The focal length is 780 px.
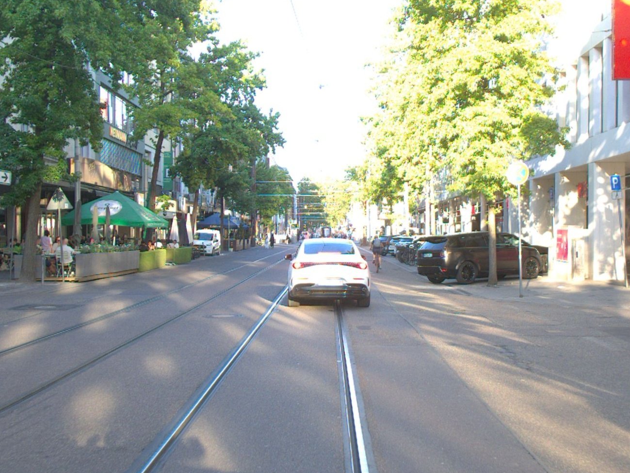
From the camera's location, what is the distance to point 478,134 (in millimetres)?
25320

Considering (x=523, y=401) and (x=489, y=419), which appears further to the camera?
(x=523, y=401)

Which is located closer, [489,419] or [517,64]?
[489,419]

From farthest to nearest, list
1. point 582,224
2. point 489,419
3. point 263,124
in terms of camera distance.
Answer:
1. point 263,124
2. point 582,224
3. point 489,419

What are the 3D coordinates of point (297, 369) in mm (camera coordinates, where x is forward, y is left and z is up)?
(9178, 209, -1484)

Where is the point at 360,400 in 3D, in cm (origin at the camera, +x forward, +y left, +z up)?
(739, -43, -148)

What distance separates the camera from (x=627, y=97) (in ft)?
76.5

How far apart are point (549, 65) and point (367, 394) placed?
86.8 ft

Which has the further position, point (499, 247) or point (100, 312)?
point (499, 247)

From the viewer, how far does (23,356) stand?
10.4 metres

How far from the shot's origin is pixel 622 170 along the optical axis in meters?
25.5

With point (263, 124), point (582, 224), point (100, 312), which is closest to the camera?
point (100, 312)

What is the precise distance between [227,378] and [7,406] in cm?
225

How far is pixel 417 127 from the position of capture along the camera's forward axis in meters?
27.2

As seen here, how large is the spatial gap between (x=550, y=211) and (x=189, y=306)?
828 inches

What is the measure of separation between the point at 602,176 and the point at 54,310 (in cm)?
1799

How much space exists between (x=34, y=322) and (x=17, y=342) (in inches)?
101

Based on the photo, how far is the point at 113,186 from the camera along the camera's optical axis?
137ft

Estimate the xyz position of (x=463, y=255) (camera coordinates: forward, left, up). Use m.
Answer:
(26.92, -5.15, -0.62)

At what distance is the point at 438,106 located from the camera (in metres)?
26.5

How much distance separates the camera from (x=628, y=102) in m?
23.3

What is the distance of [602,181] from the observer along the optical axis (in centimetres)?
2589

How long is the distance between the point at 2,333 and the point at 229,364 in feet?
17.2
